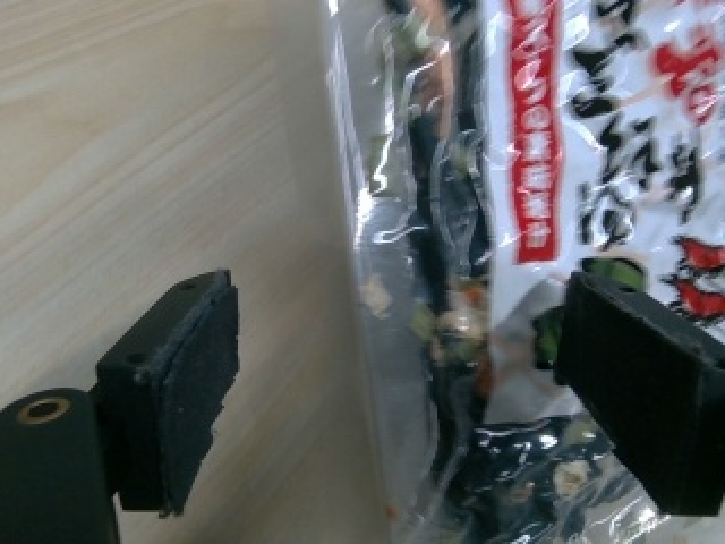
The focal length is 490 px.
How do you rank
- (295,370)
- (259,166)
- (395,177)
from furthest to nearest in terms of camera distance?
(259,166) → (295,370) → (395,177)

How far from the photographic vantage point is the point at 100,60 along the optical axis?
157mm

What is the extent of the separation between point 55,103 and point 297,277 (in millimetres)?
90

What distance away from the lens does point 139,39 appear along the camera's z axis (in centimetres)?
16.6

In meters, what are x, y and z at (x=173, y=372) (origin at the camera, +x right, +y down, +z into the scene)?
(-0.027, 0.014, 0.069)

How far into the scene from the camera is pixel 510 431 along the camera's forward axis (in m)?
0.12

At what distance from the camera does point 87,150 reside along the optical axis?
143 mm

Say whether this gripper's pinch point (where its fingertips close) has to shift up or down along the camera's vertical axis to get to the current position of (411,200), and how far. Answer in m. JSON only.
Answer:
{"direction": "up", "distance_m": 0.024}

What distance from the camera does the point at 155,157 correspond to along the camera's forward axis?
149mm

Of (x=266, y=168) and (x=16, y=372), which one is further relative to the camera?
(x=266, y=168)

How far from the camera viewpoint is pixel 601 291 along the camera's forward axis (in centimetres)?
8.8

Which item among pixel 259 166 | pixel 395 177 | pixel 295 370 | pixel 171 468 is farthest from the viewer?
pixel 259 166

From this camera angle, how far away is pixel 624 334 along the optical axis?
0.266 feet

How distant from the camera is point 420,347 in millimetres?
117

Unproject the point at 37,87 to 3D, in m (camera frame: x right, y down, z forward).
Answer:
(-0.098, -0.056, 0.146)

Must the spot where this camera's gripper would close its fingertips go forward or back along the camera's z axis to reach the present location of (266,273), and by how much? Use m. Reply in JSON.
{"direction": "forward", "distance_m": 0.031}

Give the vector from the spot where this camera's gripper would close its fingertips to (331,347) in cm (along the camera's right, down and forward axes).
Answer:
(-1.7, 1.4, 2.8)

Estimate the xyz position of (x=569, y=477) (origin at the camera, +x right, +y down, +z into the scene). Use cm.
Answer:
(4.7, 4.6, 11.1)

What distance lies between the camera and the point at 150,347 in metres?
0.07

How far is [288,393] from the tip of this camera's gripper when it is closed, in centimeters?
4.2

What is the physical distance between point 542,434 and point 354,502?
5.1 cm

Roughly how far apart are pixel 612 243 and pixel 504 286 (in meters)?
0.03

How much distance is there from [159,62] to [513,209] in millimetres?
128

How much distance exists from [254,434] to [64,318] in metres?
0.06

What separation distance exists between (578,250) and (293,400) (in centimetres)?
8.0

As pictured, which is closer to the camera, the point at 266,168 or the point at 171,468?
the point at 171,468

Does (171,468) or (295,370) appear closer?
(171,468)
